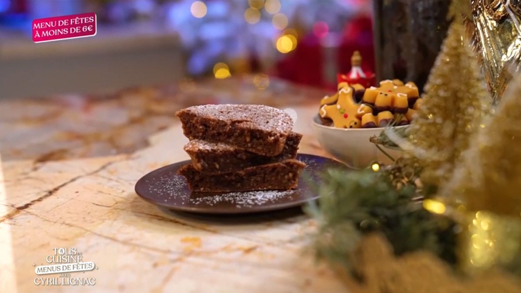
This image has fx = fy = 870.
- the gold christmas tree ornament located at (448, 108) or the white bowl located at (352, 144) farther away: the white bowl
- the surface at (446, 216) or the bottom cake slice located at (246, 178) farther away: the bottom cake slice located at (246, 178)
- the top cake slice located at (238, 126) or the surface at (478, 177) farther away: the top cake slice located at (238, 126)
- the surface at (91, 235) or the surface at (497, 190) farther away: the surface at (91, 235)
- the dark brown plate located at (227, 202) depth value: 34 inches
